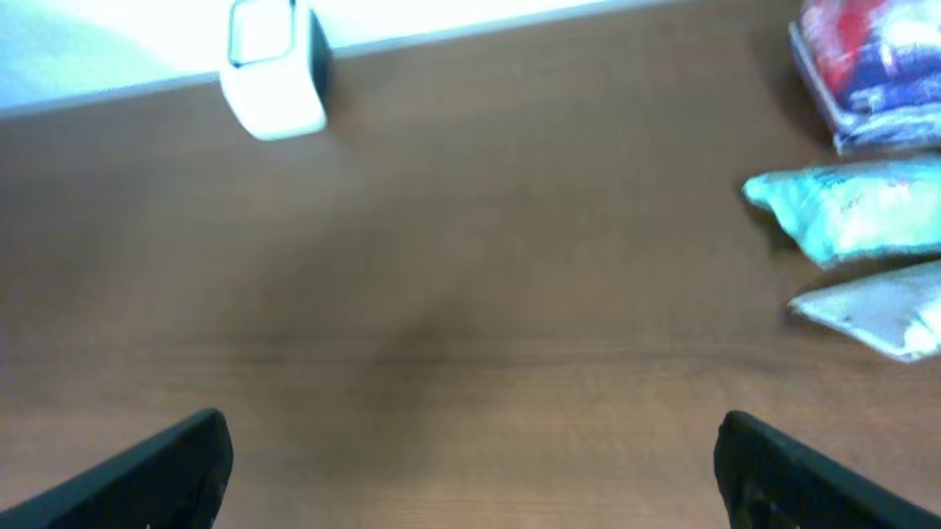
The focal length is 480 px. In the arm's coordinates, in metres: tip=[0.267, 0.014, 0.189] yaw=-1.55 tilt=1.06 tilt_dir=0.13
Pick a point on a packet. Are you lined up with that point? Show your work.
Packet: pixel (857, 210)
Where the gripper would land if it went straight down: below the image
Offset right in the image ~ 0.206 m
Offset up in the image ~ 0.165 m
Image right, in the arm's axes = (cos(yaw), sin(yaw)) = (cos(-1.55), sin(-1.55)) = (0.021, -1.000)
Image up, in the arm's axes = (-sin(yaw), cos(yaw)) = (1.000, 0.021)
Move = offset right * image right + offset up * image up = 0.206 * (0.021, -1.000) + 0.165 * (1.000, 0.021) = (0.169, -0.203) m
Target = tip + move = (0.267, 0.014) + (0.169, -0.203) = (0.436, -0.189) m
Length of the move = sqrt(0.169**2 + (-0.203)**2) = 0.264 m
Lined up (within 0.02 m)? 0.264 >= 0.02, so no
